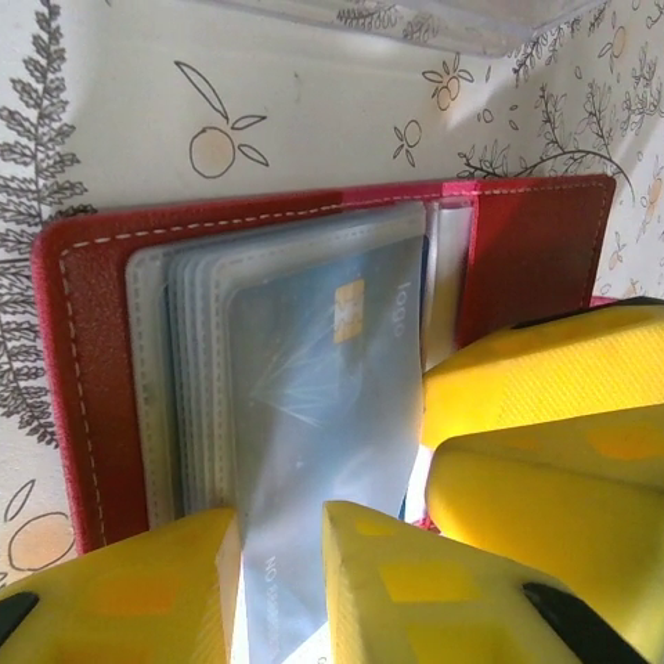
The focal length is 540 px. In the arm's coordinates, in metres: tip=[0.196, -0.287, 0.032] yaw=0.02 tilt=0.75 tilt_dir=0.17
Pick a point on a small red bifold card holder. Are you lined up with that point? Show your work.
Small red bifold card holder: at (538, 227)
Spot straight below the gripper: (260, 516)
Offset right in the picture ≈ 0.113 m
Offset up in the picture ≈ 0.038 m
Picture right, in the arm's axes = (cos(yaw), sin(yaw)) = (cos(0.02), sin(0.02)) = (1.000, 0.020)
Picture up, in the arm's axes = (-sin(yaw), cos(yaw)) = (-0.020, 1.000)
Move = offset right × picture right + offset up × picture up = 0.113 × (1.000, 0.020) + 0.038 × (-0.020, 1.000) = (0.112, 0.040) m
New position = tip + move = (0.196, -0.287) + (0.112, 0.040) = (0.308, -0.247) m
Length of the move = √(0.112² + 0.040²) = 0.119 m
Lined up (within 0.02 m)? 0.119 ≥ 0.02, so no
